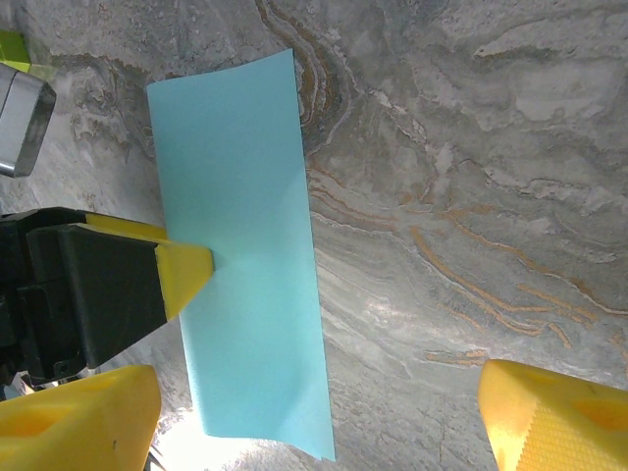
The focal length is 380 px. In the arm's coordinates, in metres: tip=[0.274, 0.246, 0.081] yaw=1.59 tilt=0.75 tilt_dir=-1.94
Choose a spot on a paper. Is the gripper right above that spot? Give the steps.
Paper: at (240, 255)
Spot straight below the gripper: (433, 305)
Gap right in the image ≈ -0.104 m
Gap up in the image ≈ 0.007 m
Image right, in the arm's axes = (cos(yaw), sin(yaw)) = (cos(1.59), sin(1.59)) = (-0.019, 1.000)
Image up, in the arm's axes = (-sin(yaw), cos(yaw)) = (-1.000, -0.019)
Move = gap right * image right + gap up * image up = -0.104 * (-0.019, 1.000) + 0.007 * (-1.000, -0.019) = (-0.005, -0.104) m
Target = tip + move = (0.274, 0.246) + (-0.005, -0.104) = (0.269, 0.142) m
Length of the move = sqrt((-0.005)^2 + (-0.104)^2) = 0.104 m
Lined up (within 0.02 m)? 0.104 >= 0.02, so no
